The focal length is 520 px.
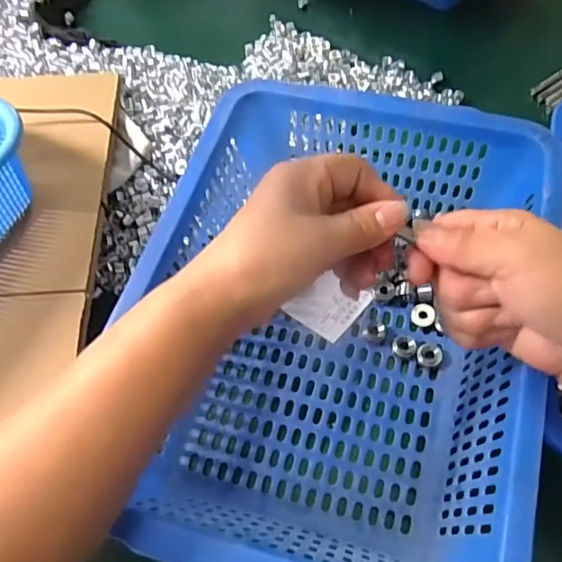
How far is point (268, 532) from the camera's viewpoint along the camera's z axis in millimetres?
317

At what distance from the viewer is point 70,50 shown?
0.609m

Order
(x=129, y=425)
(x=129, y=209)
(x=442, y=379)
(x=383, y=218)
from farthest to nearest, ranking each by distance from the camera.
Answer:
(x=129, y=209) > (x=442, y=379) > (x=383, y=218) > (x=129, y=425)

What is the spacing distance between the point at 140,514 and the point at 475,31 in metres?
0.664

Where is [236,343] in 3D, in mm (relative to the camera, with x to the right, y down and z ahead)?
(-37, 54, 442)

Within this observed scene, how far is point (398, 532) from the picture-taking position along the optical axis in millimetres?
359

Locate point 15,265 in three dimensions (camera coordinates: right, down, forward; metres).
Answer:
(-0.210, -0.012, 0.424)

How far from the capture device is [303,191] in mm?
277

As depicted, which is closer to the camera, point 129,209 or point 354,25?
point 129,209

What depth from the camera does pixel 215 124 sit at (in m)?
0.419

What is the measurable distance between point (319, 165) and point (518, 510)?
0.692 ft

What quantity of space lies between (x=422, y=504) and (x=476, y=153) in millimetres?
275

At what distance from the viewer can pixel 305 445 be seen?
15.66 inches

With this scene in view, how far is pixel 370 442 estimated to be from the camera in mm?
396

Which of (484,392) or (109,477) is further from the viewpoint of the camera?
(484,392)

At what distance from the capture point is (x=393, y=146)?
17.12 inches

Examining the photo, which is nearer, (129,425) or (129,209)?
(129,425)

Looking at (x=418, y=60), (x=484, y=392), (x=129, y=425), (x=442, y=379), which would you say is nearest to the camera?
(x=129, y=425)

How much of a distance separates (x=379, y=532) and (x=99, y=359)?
23.7 centimetres

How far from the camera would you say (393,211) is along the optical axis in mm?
283

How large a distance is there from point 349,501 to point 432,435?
81 millimetres

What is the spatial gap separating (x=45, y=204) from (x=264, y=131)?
19.7 cm

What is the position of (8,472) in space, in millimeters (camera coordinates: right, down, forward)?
(-121, 85, 233)
